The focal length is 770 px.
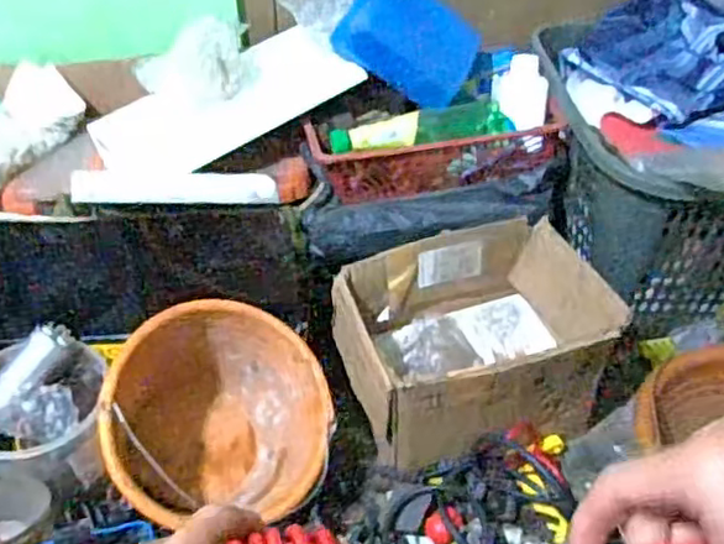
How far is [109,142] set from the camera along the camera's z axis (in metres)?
0.958

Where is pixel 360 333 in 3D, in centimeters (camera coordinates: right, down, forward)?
(-0.2, 7.1, 89.0)

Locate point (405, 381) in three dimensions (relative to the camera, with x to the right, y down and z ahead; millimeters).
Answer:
(46, 115, 812)

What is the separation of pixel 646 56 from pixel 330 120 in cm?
46.2

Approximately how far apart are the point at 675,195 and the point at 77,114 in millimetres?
777

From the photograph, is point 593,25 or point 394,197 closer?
point 394,197

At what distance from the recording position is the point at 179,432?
928 mm

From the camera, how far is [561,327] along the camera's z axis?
1.031 m

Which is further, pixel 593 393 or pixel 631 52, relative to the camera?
pixel 631 52

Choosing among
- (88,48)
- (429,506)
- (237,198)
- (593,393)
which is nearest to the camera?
(237,198)

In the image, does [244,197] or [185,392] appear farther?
[185,392]

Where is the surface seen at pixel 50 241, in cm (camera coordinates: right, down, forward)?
(-37.6, -3.7, 92.8)

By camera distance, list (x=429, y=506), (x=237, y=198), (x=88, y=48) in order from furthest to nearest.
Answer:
(x=88, y=48) > (x=429, y=506) > (x=237, y=198)

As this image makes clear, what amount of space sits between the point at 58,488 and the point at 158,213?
0.348 metres

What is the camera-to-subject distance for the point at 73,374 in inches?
35.25

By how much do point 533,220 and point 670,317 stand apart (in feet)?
0.730

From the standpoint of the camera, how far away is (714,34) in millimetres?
1074

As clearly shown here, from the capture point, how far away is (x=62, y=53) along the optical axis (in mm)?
1090

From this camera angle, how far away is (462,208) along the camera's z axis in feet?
3.346

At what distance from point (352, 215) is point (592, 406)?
39.5 cm

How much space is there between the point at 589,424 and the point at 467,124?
0.424m

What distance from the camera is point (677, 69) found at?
1.067 m

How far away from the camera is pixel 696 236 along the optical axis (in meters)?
0.938
